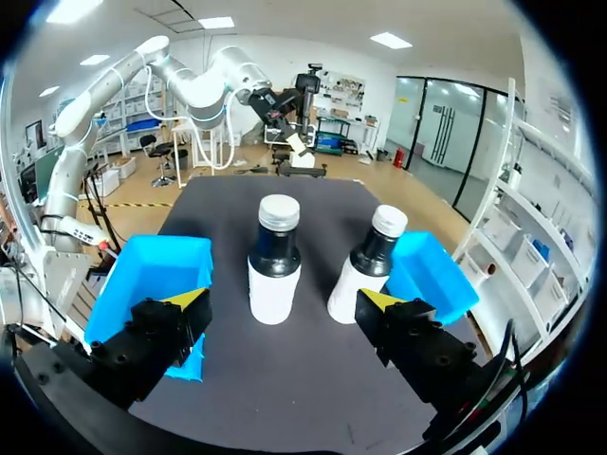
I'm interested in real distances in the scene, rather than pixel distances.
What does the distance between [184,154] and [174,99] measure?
1.87 m

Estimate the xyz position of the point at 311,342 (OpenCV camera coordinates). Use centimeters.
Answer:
(2.9, 18.2, 26.2)

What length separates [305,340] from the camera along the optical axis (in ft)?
0.87

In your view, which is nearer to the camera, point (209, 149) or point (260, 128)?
point (209, 149)

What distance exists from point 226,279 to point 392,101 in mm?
5451

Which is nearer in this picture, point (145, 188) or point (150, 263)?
point (150, 263)

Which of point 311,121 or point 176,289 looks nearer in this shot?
point 176,289

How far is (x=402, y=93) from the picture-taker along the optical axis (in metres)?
3.61

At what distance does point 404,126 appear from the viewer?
386.4 centimetres

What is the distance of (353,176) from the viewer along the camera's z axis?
9.832 ft

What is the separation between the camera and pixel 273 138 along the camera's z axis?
357.1 cm

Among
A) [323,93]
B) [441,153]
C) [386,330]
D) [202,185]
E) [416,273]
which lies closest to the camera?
[386,330]

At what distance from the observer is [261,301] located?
25.2 centimetres

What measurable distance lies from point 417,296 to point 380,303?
0.27 meters

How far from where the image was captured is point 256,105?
0.41 m

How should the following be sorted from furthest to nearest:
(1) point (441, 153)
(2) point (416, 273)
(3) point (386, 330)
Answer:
(1) point (441, 153) → (2) point (416, 273) → (3) point (386, 330)

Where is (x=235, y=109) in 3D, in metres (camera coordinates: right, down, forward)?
(-1.170, -2.330, 3.575)

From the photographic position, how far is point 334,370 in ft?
0.74

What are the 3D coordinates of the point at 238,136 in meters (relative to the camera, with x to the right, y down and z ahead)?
(-1.133, -1.814, 3.865)

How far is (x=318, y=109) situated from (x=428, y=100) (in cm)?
253.0

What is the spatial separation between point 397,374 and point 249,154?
3587 millimetres

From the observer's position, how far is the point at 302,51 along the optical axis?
307.8 centimetres

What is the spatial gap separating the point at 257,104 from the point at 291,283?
15.54 inches
